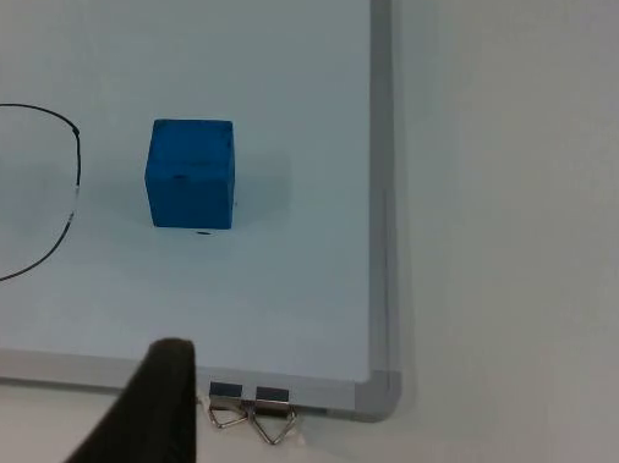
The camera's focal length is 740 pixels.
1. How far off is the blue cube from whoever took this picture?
roughly 428 mm
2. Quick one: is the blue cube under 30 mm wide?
no
